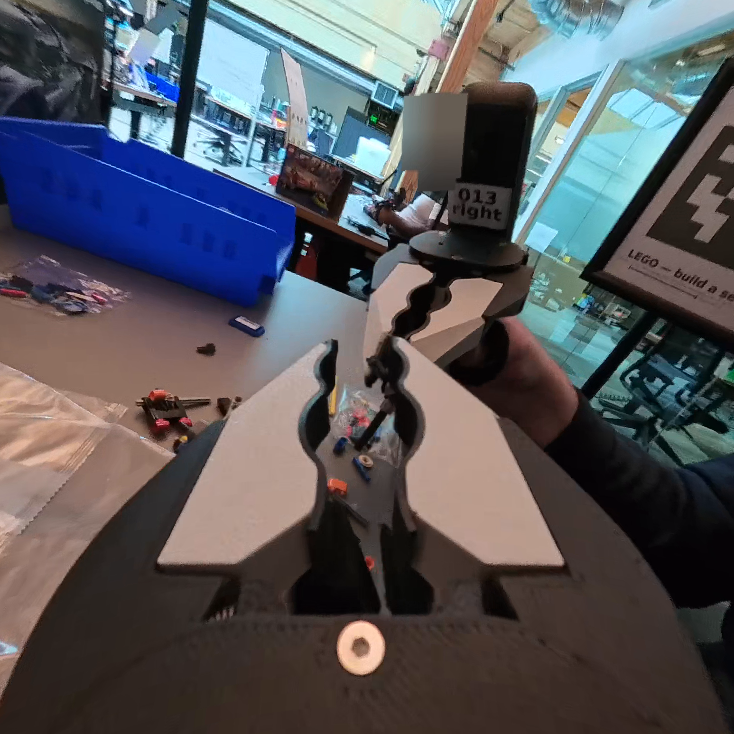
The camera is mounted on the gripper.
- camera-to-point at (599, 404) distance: 3.00m
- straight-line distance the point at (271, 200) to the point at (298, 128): 1.71m
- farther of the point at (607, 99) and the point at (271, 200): the point at (607, 99)
